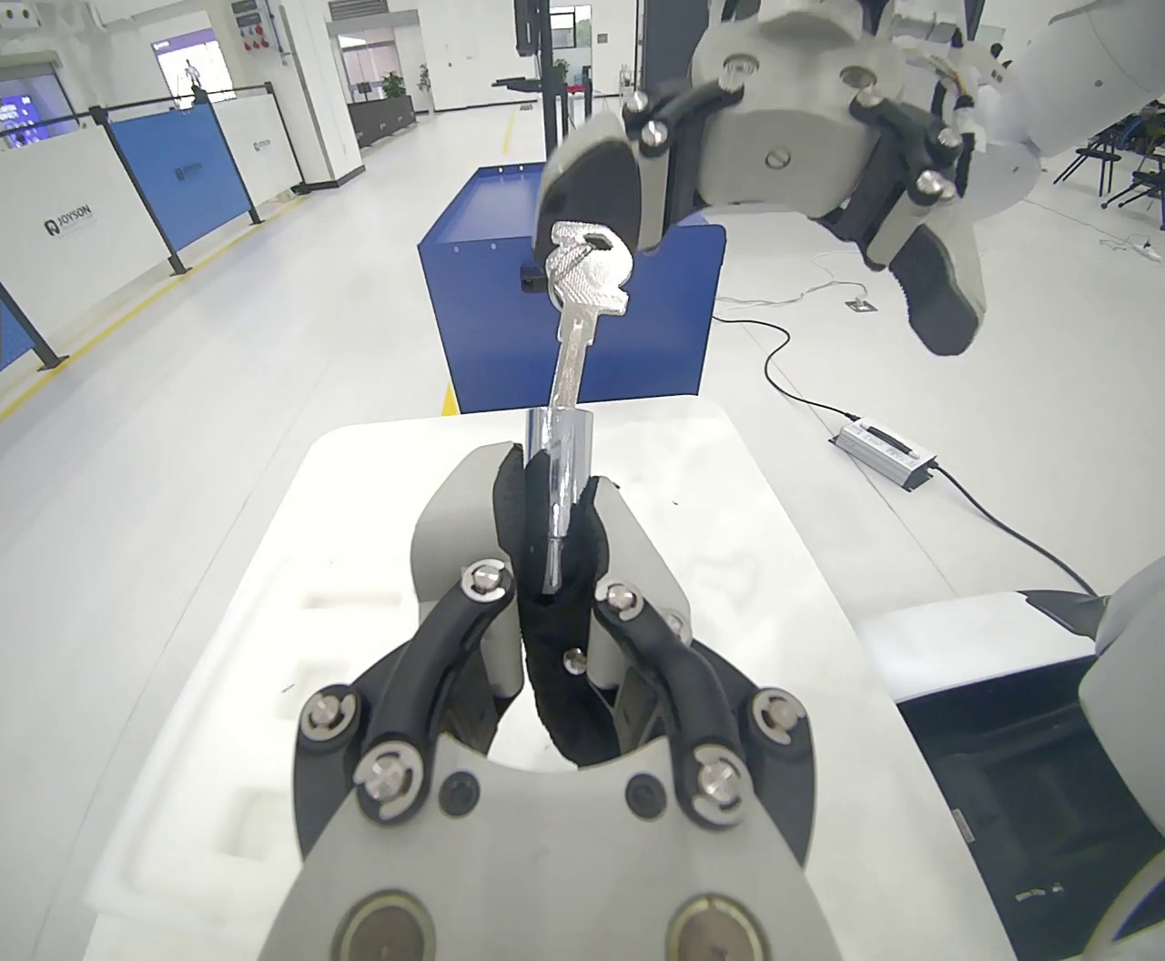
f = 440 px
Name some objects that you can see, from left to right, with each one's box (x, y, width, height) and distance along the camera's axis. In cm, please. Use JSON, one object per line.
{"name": "blue partition panel", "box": [111, 105, 139, 144], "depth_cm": 334.1}
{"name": "white partition panel", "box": [214, 94, 88, 110], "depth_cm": 427.0}
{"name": "green potted plant", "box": [380, 72, 26, 26], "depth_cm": 558.1}
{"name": "blue partition panel", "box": [419, 163, 307, 250], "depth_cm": 65.7}
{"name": "silver power adapter", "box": [831, 418, 106, 73], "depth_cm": 129.4}

